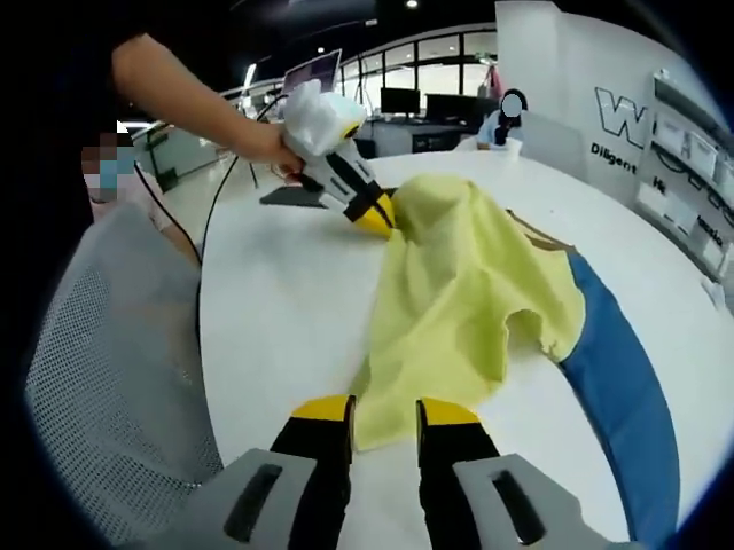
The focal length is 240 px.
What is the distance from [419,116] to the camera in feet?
7.91

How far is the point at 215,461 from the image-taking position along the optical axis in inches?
4.48

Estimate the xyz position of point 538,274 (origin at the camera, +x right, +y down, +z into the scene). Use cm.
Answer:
(14.9, -1.1, 19.3)

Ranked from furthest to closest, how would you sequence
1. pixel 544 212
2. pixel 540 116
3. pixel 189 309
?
pixel 540 116 > pixel 544 212 > pixel 189 309

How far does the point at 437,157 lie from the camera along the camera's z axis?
0.66 meters

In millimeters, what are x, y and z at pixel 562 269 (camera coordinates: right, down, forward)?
(223, -20, 234)

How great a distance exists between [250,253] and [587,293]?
42.0 centimetres

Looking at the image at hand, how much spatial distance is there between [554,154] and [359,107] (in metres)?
1.20

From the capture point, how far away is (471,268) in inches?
7.72

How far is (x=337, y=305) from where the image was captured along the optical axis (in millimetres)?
213

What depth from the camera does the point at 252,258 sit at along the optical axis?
0.28 metres

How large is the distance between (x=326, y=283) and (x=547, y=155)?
1251 millimetres

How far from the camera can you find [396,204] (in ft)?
0.95

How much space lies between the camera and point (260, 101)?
159.59 inches

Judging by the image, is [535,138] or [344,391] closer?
[344,391]

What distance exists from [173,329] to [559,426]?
34.7 cm

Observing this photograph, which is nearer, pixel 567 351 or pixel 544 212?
pixel 567 351
